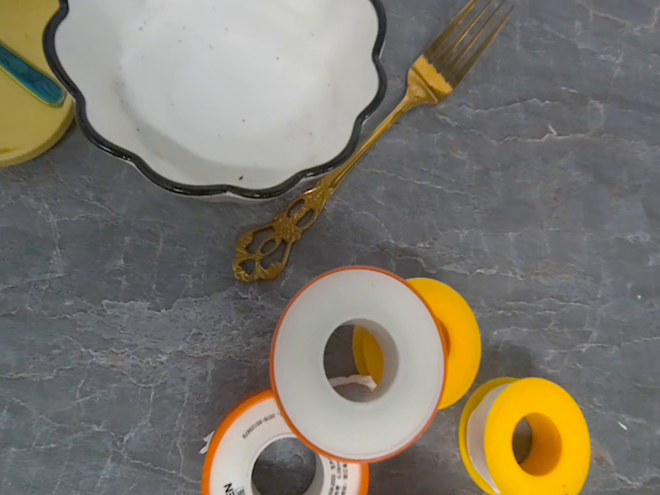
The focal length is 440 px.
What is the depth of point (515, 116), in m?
0.266
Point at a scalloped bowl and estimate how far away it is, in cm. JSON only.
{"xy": [216, 31], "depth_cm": 22.4}
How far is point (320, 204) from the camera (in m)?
0.229
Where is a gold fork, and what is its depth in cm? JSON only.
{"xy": [435, 74], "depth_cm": 25.5}
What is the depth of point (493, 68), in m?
0.269
